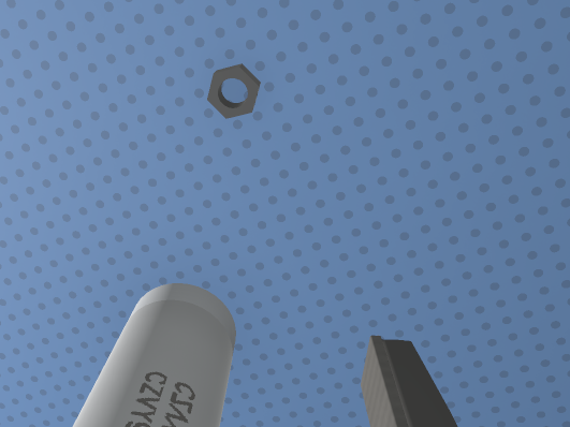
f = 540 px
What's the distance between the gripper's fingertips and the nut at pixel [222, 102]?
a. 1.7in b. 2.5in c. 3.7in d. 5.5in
d
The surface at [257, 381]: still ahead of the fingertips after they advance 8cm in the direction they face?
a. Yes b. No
a
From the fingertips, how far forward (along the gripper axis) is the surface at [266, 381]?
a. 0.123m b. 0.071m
a
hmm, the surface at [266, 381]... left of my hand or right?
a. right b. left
a
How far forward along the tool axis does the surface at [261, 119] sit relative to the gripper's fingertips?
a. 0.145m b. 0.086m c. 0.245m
a
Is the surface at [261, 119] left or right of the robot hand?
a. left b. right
b
